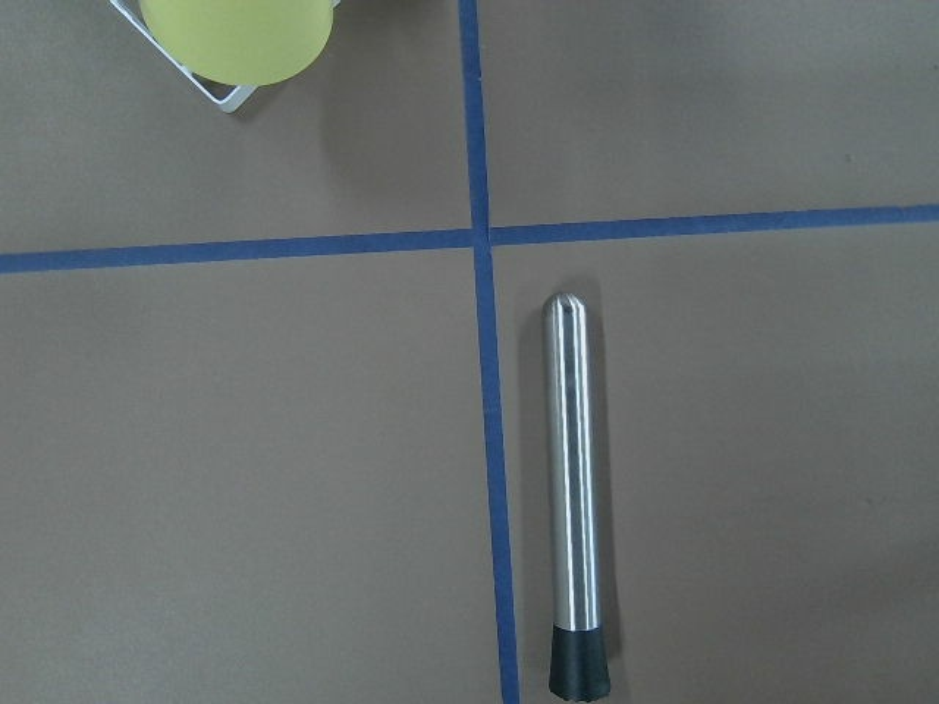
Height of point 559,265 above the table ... 0.000 m
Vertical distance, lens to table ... 0.368 m
